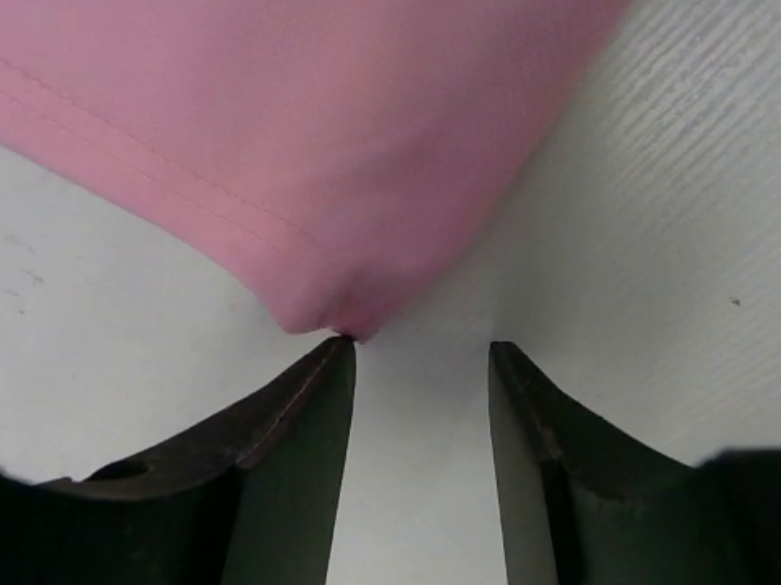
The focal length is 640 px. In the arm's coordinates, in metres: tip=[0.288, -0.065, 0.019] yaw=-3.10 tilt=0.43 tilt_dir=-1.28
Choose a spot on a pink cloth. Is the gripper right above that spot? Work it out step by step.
Pink cloth: at (307, 72)
Spot straight below the gripper: (422, 341)
Error right in the image ≈ -0.021 m
Error up in the image ≈ 0.063 m
Image right, in the arm's axes = (cos(yaw), sin(yaw)) = (cos(-3.10), sin(-3.10)) = (-0.999, -0.042)
Image up, in the arm's axes = (-sin(yaw), cos(yaw)) = (0.042, -0.999)
Move = error right · image right + error up · image up = -0.021 · (-0.999, -0.042) + 0.063 · (0.042, -0.999) = (0.024, -0.062) m
New position = tip + move = (0.288, -0.065) + (0.024, -0.062) = (0.312, -0.127) m
Distance to move = √(0.024² + (-0.062)²) = 0.066 m
Lined up (within 0.02 m)? 0.066 ≥ 0.02, so no
